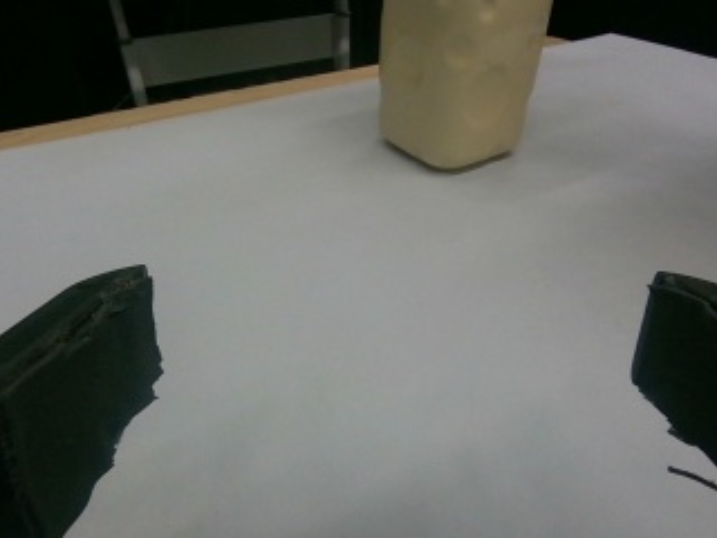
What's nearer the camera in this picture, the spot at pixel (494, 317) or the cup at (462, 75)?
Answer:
The spot at pixel (494, 317).
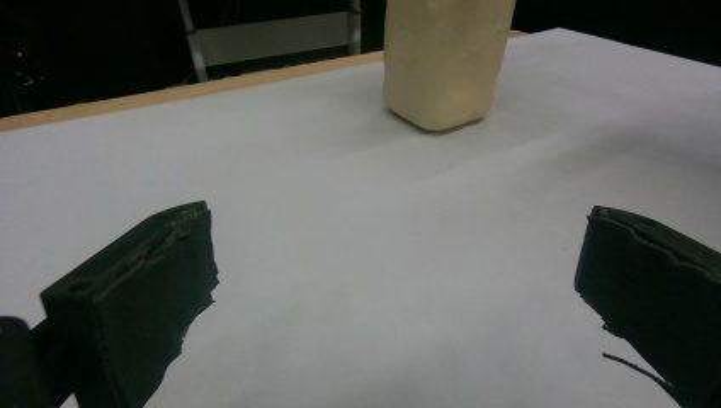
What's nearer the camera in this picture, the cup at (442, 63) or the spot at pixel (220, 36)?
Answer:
The cup at (442, 63).
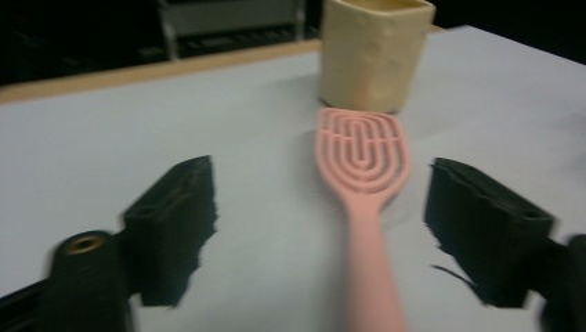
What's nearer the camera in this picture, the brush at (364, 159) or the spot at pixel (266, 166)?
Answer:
The brush at (364, 159).
